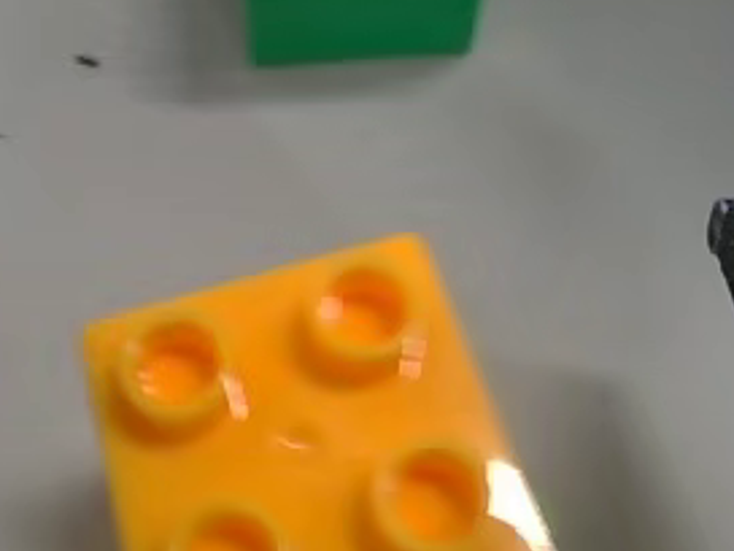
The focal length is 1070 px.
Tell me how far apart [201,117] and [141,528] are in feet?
0.22

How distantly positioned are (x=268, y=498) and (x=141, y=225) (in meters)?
0.05

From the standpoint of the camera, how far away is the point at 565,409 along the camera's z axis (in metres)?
0.12

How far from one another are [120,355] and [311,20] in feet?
0.20

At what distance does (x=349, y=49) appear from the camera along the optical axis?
14.3cm

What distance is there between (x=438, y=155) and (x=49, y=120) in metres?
0.05

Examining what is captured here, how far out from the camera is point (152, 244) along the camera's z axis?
13.2cm

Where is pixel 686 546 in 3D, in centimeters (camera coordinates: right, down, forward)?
(3.2, 2.7, 11.3)

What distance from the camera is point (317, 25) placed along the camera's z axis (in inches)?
5.45

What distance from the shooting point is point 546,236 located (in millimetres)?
134

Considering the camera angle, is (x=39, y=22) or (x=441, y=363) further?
(x=39, y=22)

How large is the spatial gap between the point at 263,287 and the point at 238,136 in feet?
0.15

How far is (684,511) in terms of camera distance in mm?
114

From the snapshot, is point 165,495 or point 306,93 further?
point 306,93

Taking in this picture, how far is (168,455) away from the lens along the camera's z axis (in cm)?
9.2

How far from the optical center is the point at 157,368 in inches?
3.80

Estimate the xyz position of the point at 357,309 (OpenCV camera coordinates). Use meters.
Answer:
(-0.001, 0.003, 0.101)

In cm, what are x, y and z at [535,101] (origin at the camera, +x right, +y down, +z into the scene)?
(2.2, -2.3, 14.4)

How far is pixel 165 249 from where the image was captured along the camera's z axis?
13.2cm

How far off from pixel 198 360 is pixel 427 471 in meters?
0.02

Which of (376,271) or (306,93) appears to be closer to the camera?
(376,271)
